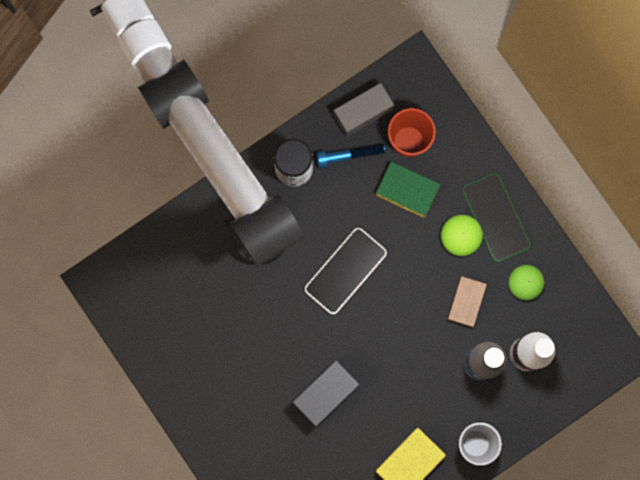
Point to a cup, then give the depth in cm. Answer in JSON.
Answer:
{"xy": [411, 132], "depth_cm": 301.7}

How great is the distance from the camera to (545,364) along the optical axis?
2831 mm

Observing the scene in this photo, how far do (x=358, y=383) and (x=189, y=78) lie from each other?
0.649 m

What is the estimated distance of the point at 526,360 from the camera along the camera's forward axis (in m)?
2.828

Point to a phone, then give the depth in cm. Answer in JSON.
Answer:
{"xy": [496, 217], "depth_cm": 299.7}

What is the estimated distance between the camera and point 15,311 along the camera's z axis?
3.902m

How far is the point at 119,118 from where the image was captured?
3.951 metres

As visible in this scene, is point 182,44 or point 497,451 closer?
point 497,451

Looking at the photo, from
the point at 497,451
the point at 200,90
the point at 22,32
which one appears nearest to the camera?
the point at 200,90

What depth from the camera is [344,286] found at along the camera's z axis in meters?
2.983

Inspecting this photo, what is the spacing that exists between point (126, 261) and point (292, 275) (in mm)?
293

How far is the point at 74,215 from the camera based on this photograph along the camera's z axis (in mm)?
3926

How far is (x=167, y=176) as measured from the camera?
393.7 cm

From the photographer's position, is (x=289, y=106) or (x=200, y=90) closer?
(x=200, y=90)

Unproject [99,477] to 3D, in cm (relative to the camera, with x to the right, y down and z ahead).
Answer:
(-49.9, 53.8, 386.1)

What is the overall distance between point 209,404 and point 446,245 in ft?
1.628

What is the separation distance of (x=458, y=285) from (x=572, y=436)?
40.51 inches

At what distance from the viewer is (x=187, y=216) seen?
3003 millimetres

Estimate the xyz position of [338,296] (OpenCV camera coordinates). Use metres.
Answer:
(0.032, 0.099, 2.981)
